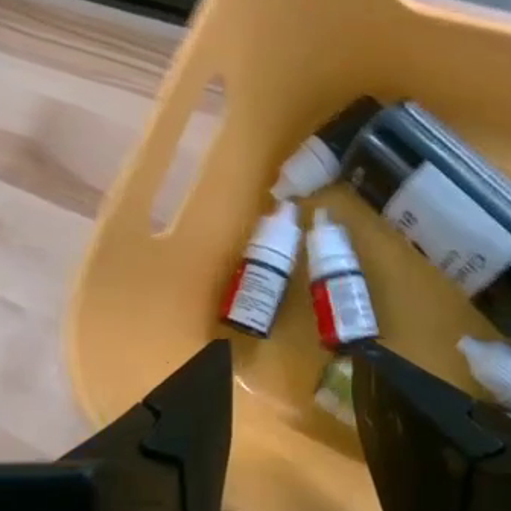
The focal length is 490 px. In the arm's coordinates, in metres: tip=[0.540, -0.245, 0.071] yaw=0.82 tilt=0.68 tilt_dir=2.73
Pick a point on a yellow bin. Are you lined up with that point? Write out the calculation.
Yellow bin: at (136, 227)
Going straight down, the gripper lands at: (324, 375)
Gap right in the picture ≈ -0.036 m
Gap up in the picture ≈ 0.030 m
Picture right, in the arm's axes = (cos(yaw), sin(yaw)) = (cos(0.82), sin(0.82)) = (0.682, 0.731)
Picture up, in the arm's axes = (-sin(yaw), cos(yaw)) = (-0.731, 0.682)
Move = gap right × picture right + gap up × picture up = -0.036 × (0.682, 0.731) + 0.030 × (-0.731, 0.682) = (-0.046, -0.006) m
Goal = tip + move = (0.540, -0.245) + (-0.046, -0.006) = (0.494, -0.251) m
Distance to move = √((-0.046)² + (-0.006)²) = 0.046 m
Lined up (within 0.02 m)? 0.046 ≥ 0.02, so no
